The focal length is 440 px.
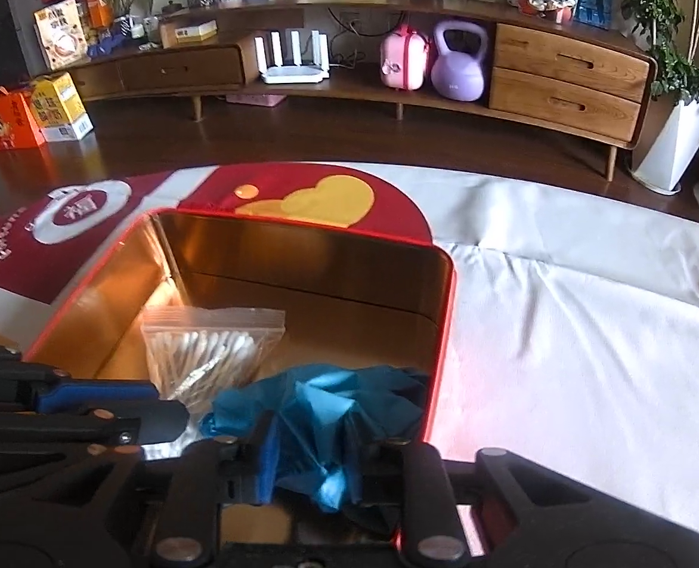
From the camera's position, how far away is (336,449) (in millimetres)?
130

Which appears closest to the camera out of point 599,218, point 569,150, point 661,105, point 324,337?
point 324,337

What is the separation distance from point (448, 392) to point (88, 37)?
2.189 m

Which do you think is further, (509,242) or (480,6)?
(480,6)

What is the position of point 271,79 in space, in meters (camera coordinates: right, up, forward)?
(-0.269, 0.747, 1.474)

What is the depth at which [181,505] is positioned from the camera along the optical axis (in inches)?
2.47

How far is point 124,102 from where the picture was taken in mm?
1836

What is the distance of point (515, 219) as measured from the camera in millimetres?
328

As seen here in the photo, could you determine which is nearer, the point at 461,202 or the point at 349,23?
the point at 461,202

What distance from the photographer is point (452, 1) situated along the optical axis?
123.5 centimetres

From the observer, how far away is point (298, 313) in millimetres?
260

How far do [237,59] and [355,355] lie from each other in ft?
4.756

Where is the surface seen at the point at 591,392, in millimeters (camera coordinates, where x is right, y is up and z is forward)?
(137, -58, 218)

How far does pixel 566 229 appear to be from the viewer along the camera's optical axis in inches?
12.67

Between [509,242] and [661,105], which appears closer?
[509,242]

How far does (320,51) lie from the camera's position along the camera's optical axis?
143.1 cm

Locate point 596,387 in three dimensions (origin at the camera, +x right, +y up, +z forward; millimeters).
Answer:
(142, -56, 221)

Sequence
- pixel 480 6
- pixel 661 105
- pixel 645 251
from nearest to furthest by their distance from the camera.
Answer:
pixel 645 251 < pixel 661 105 < pixel 480 6

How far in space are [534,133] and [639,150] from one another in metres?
0.399

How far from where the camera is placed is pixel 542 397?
0.715 ft

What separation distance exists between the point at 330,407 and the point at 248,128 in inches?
61.94

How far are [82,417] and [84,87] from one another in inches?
79.56

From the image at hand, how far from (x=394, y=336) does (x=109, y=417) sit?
158 millimetres
